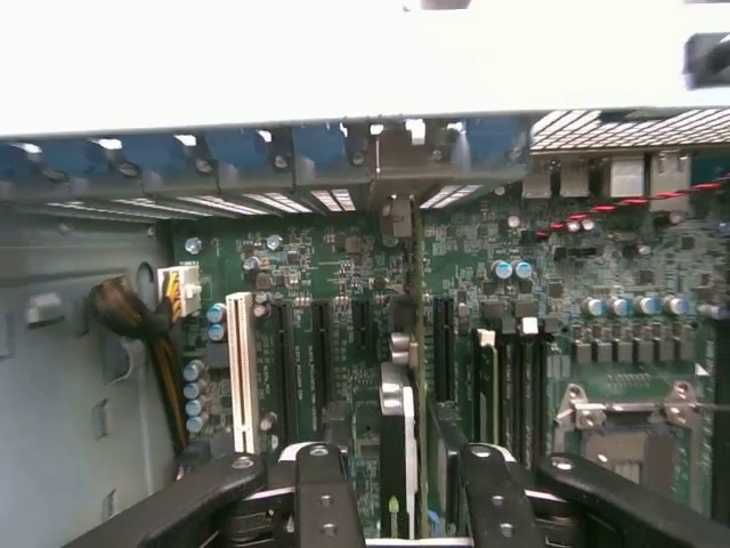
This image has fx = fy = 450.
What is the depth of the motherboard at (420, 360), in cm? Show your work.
Actual span ~ 27.1 cm
Endpoints: (185, 377), (713, 339)
Span in the image = sqrt((713 - 185)**2 + (377 - 339)**2) = 529 px
Distance from the camera = focal length * actual span / span in the image = 450 * 27.1 / 529 = 23.1 cm
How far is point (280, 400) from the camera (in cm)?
23.1
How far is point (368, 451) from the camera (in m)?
0.235
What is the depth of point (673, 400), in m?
0.229
